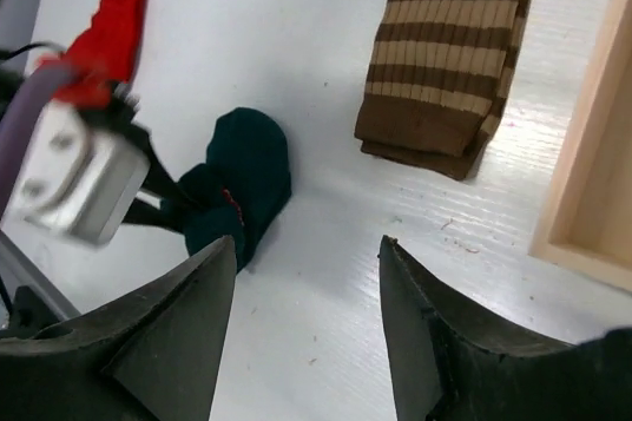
Q: Hooking the half-rolled brown-and-cream striped cloth sock located at x=452, y=26 and towing it rightward across the picture would take it which way, toward the centre or away from the centre?
A: away from the centre
Q: After spinning the image a half circle, would the half-rolled brown-and-cream striped cloth sock located at x=452, y=26 lie right or left of centre?
A: left
